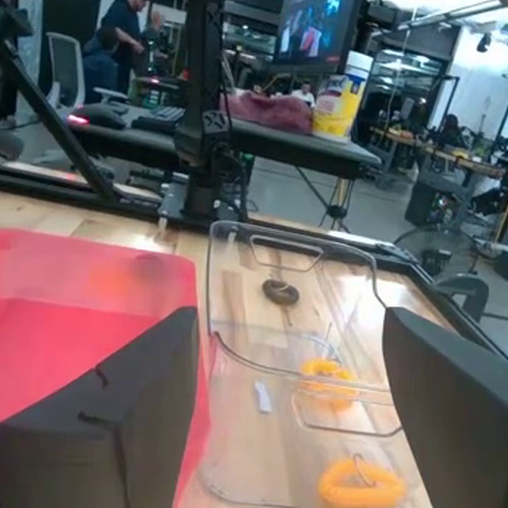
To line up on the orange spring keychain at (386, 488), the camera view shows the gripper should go down.
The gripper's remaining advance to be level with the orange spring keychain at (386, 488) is 144 millimeters.
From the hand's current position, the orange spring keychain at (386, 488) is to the right.
